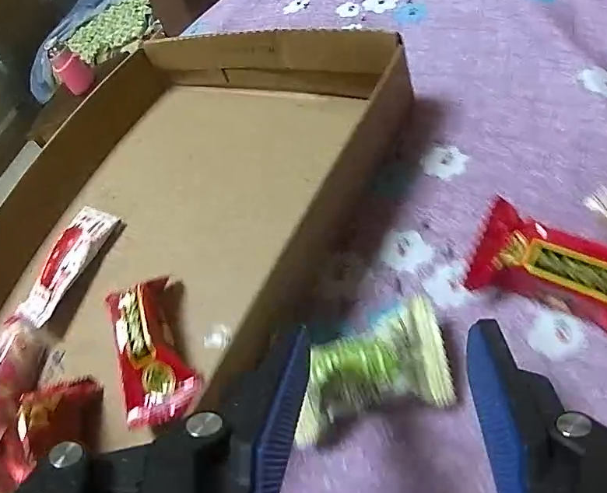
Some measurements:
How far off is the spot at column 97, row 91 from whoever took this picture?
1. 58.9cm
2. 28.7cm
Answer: 2
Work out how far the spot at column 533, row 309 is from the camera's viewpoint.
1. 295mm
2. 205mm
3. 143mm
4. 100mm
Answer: 3
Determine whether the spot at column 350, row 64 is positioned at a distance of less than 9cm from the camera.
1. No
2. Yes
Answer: 1
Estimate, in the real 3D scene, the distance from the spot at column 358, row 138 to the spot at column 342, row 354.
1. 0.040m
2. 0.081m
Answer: 2
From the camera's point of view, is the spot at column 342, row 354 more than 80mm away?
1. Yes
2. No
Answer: 1
